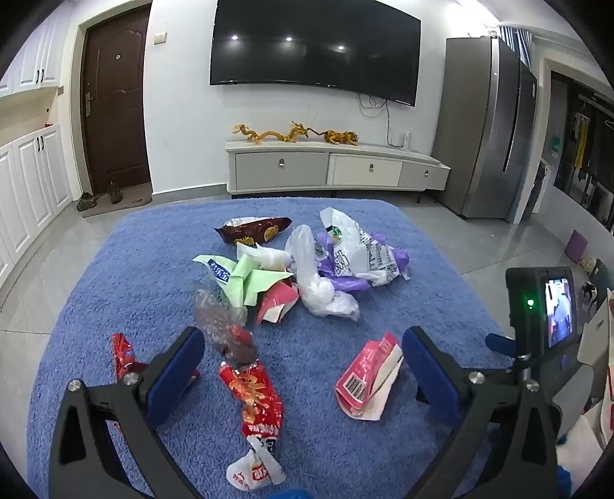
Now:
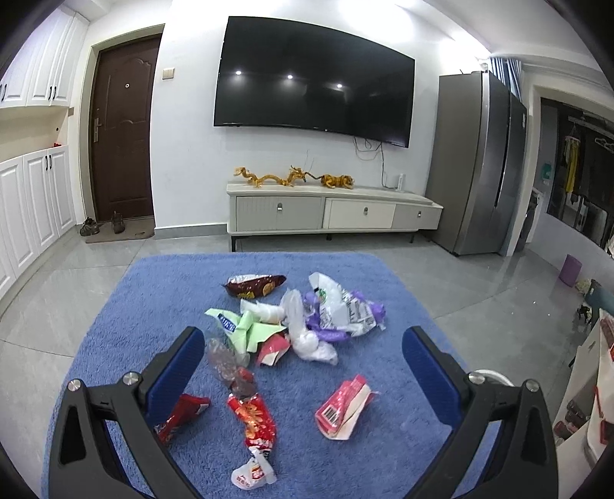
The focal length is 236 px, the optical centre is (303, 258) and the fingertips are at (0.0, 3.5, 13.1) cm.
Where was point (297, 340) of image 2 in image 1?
[308, 290]
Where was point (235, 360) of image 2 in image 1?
[228, 317]
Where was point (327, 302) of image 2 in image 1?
[343, 242]
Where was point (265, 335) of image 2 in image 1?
[267, 283]
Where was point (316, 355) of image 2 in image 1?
[333, 308]
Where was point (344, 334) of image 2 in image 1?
[365, 282]
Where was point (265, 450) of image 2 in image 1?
[269, 438]
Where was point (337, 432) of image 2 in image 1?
[363, 410]
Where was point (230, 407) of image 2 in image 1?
[223, 379]
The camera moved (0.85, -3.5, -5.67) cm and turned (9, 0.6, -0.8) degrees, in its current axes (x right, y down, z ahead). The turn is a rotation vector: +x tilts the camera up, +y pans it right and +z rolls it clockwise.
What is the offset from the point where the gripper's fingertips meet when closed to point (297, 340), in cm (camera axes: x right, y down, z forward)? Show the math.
In image 1: (308, 290)
Lens distortion: too large to triangulate
Depth ≈ 27.5 cm
Right of the camera ≈ -0.7 cm
Down from the camera ≈ 10.0 cm
Offset = (right, down, depth) − fingertips = (-0.7, 10.0, 27.5) − (0.0, 3.5, 13.1) = (-0.7, 6.5, 14.4) cm
Between the fingers? no
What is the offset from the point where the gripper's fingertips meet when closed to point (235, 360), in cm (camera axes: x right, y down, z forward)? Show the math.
In image 1: (228, 317)
Lens distortion: too large to triangulate
Depth ≈ 24.1 cm
Right of the camera ≈ -7.7 cm
Down from the camera ≈ 11.5 cm
Offset = (right, down, depth) − fingertips = (-7.7, 11.5, 24.1) − (0.0, 3.5, 13.1) = (-7.7, 8.0, 11.0) cm
Between the fingers? no
